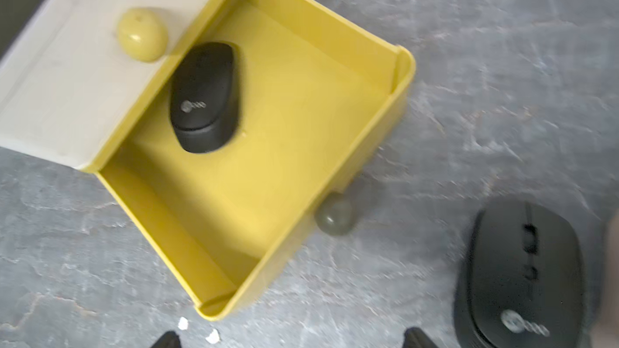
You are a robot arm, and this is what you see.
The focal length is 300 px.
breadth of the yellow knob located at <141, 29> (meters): 0.027
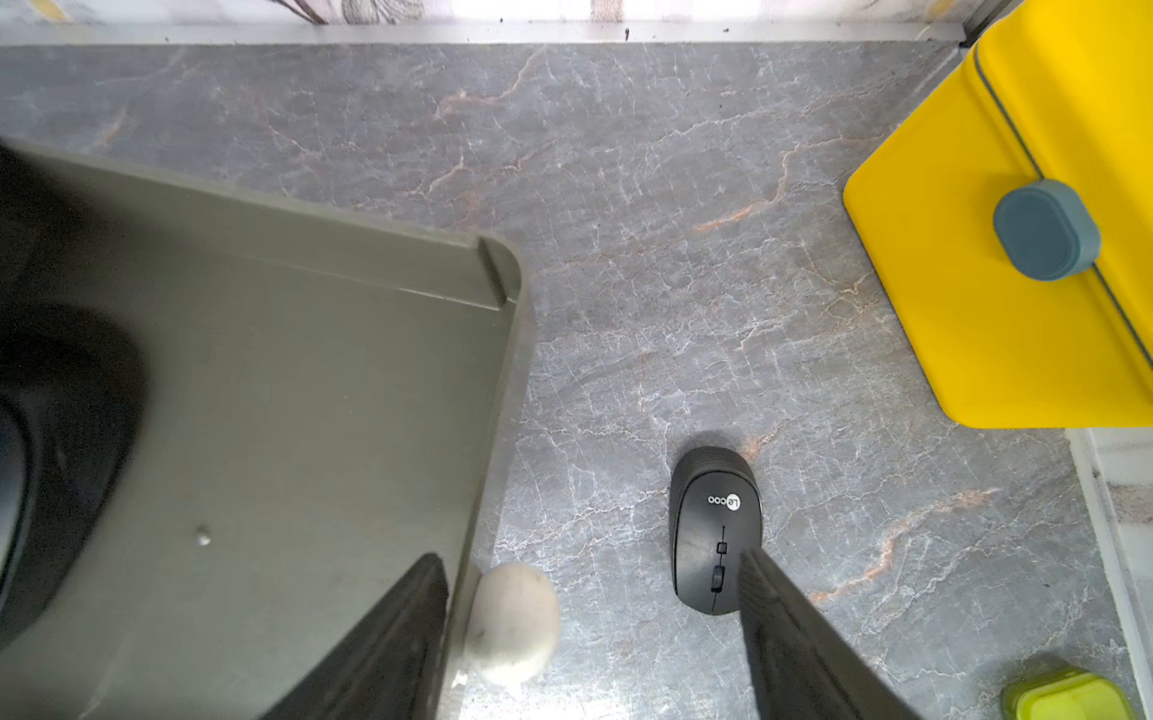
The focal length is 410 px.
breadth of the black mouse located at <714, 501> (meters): 0.058
